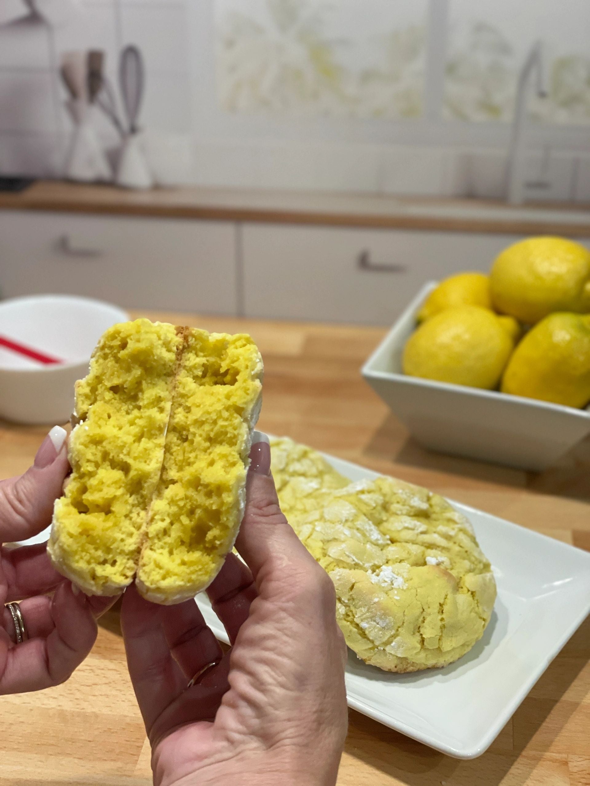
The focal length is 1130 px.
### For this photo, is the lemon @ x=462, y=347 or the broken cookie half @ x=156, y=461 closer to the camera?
the broken cookie half

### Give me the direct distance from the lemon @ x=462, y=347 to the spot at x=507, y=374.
around 3.0 cm

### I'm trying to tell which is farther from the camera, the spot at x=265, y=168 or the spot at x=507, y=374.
the spot at x=265, y=168

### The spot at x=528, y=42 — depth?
around 89.1 cm

